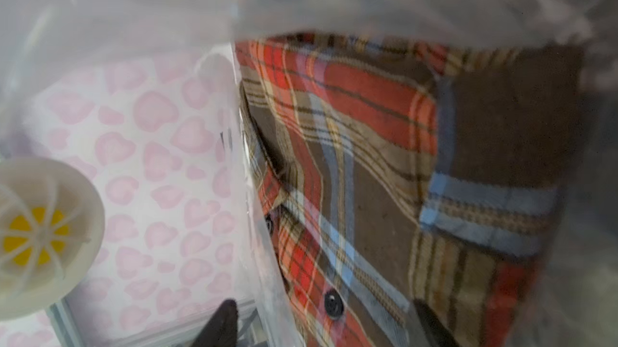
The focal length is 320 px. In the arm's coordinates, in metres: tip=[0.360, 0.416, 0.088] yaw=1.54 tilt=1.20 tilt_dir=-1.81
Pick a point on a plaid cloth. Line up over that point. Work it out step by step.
Plaid cloth: at (375, 175)
Spot straight below the gripper: (419, 288)
Error right in the image ≈ -0.035 m
Error up in the image ≈ 0.025 m
Image right, in the arm's axes = (cos(yaw), sin(yaw)) = (cos(1.54), sin(1.54)) = (0.031, 1.000)
Image up, in the arm's axes = (-sin(yaw), cos(yaw)) = (-1.000, 0.031)
Move = error right · image right + error up · image up = -0.035 · (0.031, 1.000) + 0.025 · (-1.000, 0.031) = (-0.026, -0.034) m
Target = tip + move = (0.360, 0.416) + (-0.026, -0.034) = (0.334, 0.382) m
Distance to move = √((-0.026)² + (-0.034)²) = 0.043 m
Lined up already (within 0.02 m)? 0.043 ≥ 0.02, so no
